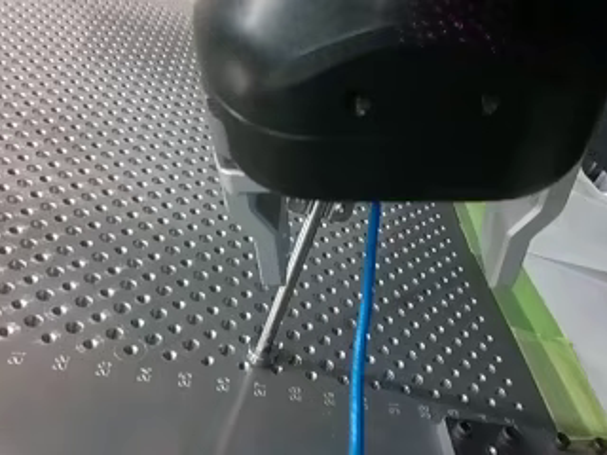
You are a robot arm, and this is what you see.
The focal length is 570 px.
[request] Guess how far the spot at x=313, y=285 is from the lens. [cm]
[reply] 40.0 centimetres.
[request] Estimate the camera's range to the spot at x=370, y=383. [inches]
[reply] 13.4 inches.
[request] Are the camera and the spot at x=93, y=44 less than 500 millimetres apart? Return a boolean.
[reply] False
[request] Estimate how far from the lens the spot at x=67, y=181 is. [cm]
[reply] 41.4 centimetres.
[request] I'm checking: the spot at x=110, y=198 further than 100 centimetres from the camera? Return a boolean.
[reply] False
